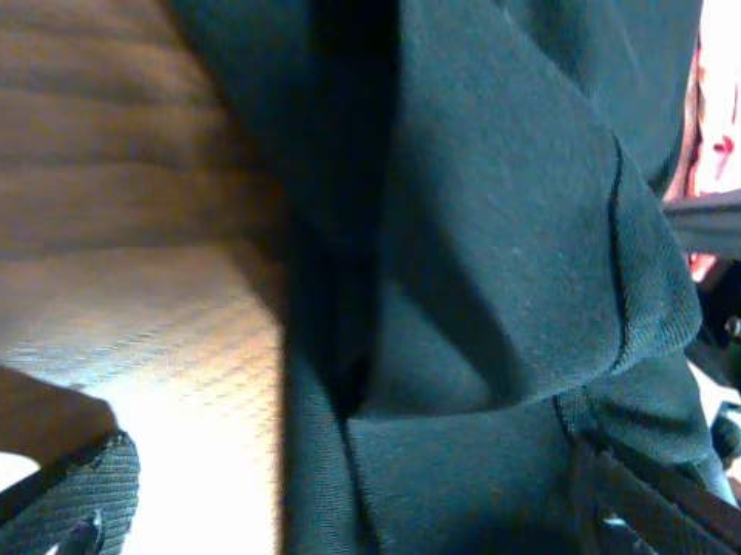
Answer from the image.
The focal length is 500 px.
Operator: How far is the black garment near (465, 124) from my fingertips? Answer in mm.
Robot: About 67mm straight-line.
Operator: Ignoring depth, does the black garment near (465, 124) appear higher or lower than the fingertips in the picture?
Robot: The black garment near (465, 124) is higher in the picture.
